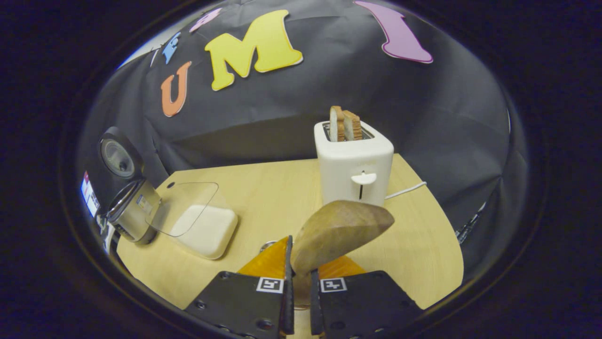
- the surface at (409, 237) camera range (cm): 23.1
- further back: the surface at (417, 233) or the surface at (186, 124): surface at (186, 124)
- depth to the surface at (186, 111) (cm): 51.2
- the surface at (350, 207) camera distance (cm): 7.4
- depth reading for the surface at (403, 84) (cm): 29.0
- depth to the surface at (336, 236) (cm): 6.9
